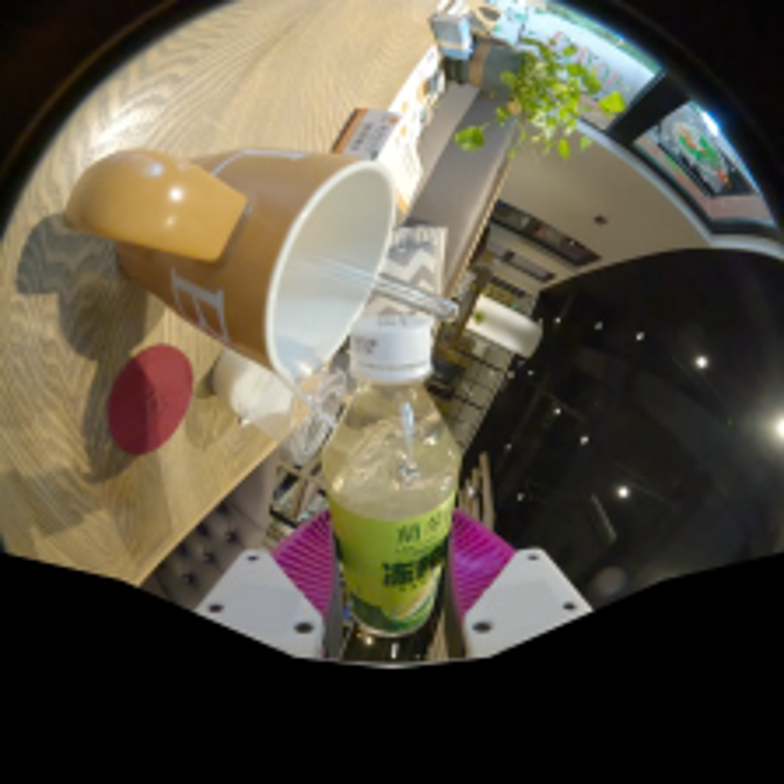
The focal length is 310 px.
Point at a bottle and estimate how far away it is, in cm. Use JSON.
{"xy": [390, 463], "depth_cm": 9.5}
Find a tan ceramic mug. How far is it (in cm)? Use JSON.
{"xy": [274, 253], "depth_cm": 6.5}
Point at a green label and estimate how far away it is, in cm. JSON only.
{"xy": [390, 568], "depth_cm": 10.4}
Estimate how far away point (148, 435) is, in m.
0.177
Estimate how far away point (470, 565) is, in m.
0.091
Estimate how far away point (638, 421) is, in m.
2.294
